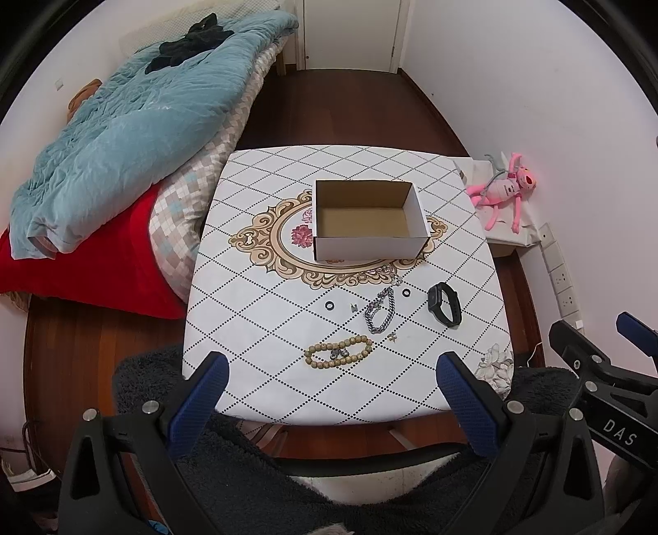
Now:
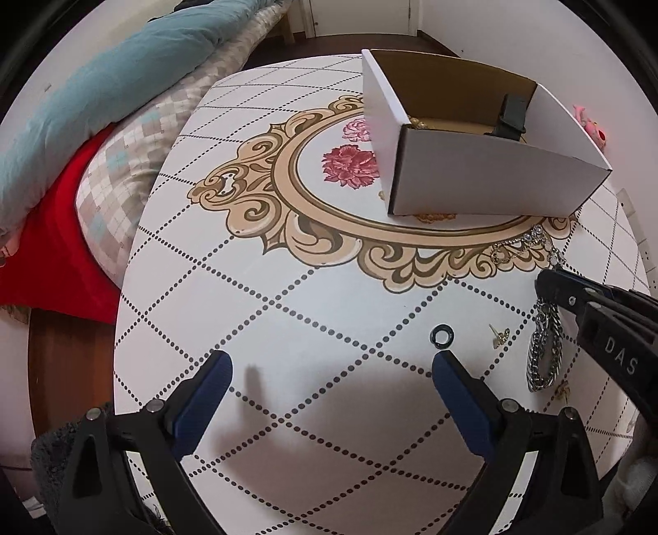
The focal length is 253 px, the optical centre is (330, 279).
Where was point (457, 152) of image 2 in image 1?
[334, 242]
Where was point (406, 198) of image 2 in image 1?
[320, 255]
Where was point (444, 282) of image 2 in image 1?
[333, 286]
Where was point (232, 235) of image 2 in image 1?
[253, 264]
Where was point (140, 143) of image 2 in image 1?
[188, 197]
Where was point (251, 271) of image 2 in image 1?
[261, 279]
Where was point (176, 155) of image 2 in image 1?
[215, 213]
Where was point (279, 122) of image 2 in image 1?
[272, 205]
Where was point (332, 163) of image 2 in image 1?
[295, 234]
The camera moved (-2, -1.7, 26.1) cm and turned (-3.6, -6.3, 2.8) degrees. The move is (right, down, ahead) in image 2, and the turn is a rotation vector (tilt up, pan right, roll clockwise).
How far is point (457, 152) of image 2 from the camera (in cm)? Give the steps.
Same point in image 1: (334, 242)
Lens distortion: too large to triangulate
Depth by eye ≈ 10.2 cm
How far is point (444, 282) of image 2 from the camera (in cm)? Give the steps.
Same point in image 1: (333, 286)
Lens distortion: too large to triangulate
Depth by eye ≈ 14.0 cm
